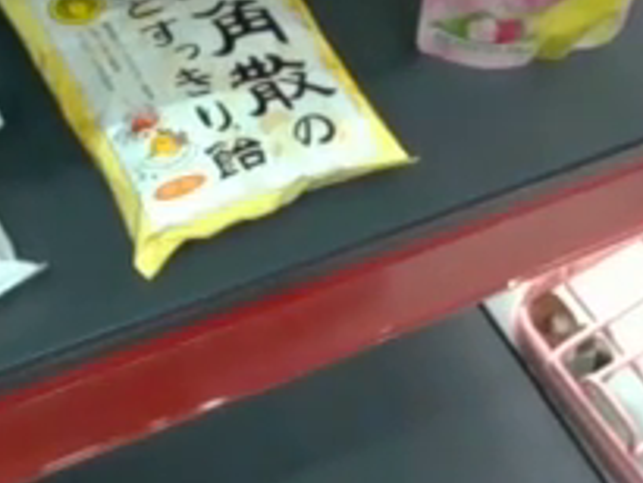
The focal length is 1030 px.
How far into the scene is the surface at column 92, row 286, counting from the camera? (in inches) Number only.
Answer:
16.2
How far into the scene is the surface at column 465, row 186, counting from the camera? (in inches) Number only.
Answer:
18.4
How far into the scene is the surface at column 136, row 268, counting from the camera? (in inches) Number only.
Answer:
16.5
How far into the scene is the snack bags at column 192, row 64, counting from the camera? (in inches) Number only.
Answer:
18.0
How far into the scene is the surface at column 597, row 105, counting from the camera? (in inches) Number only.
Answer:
20.0
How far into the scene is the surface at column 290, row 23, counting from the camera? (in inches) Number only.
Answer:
19.1
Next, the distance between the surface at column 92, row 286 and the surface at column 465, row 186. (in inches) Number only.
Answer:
6.7
